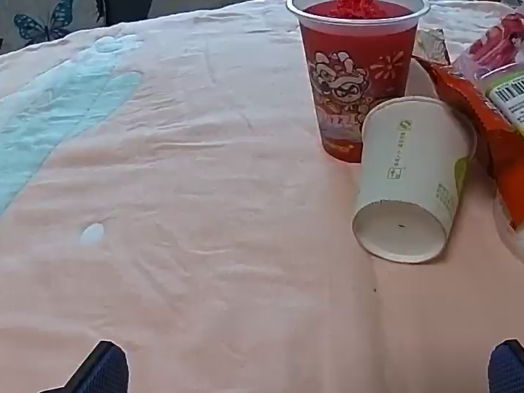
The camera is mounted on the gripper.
In standard pixel coordinates, does the red cup at 359,61 have a larger x-coordinate than the orange snack wrapper at 516,175?

No

Would it be wrong to deny that the orange snack wrapper at 516,175 is to the left of the red cup at 359,61, from the camera's perspective?

No

With y measured upward from the image's bottom edge, which of the red cup at 359,61 or the orange snack wrapper at 516,175 comes first when sorting by y descending?

The red cup

If you slide a sheet of paper up over the printed photo from its bottom edge, which of the orange snack wrapper at 516,175 or the red cup at 359,61 gets hidden first?

The orange snack wrapper

